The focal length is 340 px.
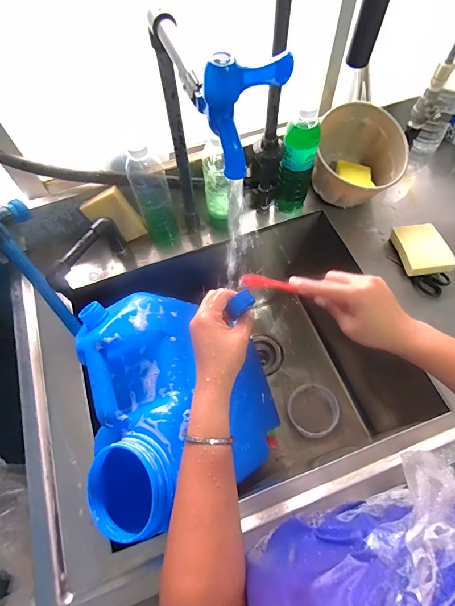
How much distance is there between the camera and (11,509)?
52.8 cm

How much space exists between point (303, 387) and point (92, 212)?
63.2cm

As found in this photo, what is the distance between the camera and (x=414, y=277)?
24.05 inches

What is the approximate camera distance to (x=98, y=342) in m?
0.47

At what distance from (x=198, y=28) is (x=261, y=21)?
3.64 inches

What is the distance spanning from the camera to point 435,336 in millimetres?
373

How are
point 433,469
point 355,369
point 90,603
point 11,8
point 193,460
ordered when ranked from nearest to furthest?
point 433,469, point 193,460, point 90,603, point 11,8, point 355,369

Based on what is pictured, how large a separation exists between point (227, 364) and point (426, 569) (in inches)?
9.12

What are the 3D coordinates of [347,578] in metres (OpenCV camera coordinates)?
(0.085, 0.194, 0.239)

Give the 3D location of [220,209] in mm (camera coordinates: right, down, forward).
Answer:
(-12, -172, 624)

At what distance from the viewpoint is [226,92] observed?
259 millimetres

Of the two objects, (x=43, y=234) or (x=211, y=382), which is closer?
(x=211, y=382)

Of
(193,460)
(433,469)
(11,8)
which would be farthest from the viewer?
(11,8)

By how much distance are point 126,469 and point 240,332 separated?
28.2cm

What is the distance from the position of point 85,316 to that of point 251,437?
337 mm

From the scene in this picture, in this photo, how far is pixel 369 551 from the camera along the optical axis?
0.25m

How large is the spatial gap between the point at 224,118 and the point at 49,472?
519 mm

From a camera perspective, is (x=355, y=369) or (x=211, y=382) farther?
(x=355, y=369)

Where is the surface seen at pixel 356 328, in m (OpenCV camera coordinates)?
(0.150, 0.030, 0.394)

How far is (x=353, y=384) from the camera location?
0.86 metres

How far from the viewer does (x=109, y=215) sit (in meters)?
0.60

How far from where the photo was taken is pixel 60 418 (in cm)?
52.8
